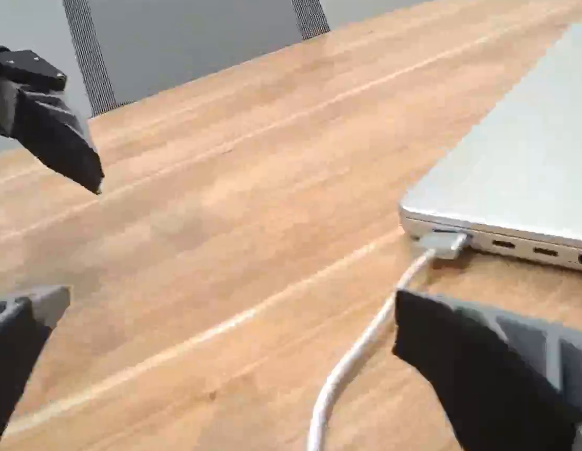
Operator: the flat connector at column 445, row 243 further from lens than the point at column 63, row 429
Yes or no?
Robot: yes
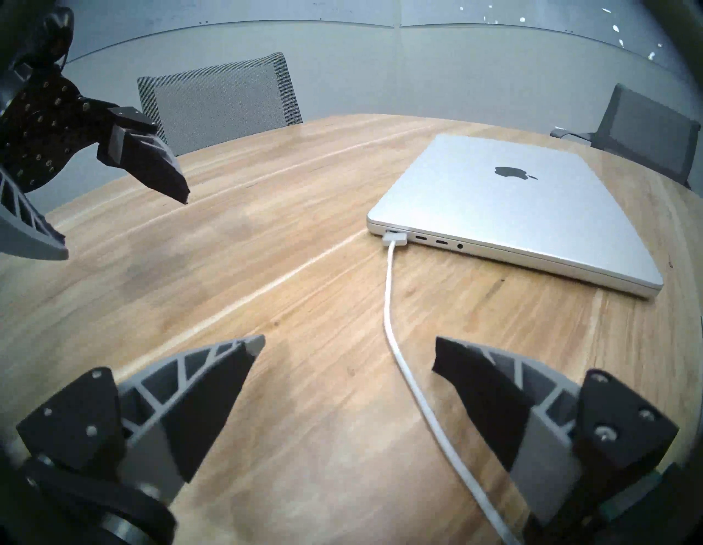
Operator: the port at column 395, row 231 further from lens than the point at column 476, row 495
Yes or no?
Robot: yes
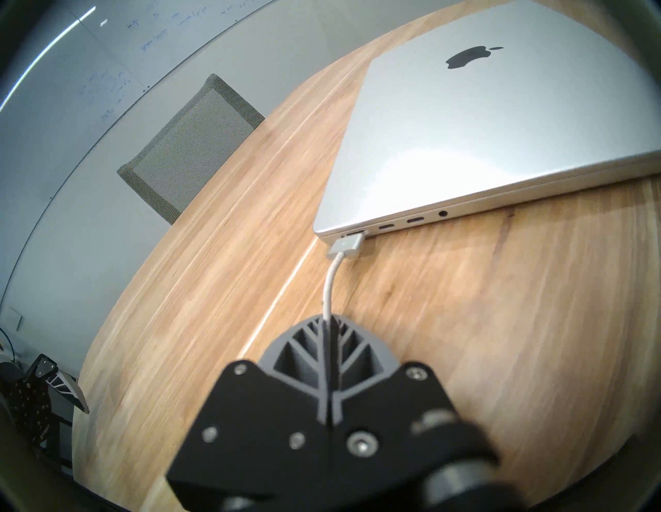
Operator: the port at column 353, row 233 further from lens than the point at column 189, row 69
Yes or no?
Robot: no
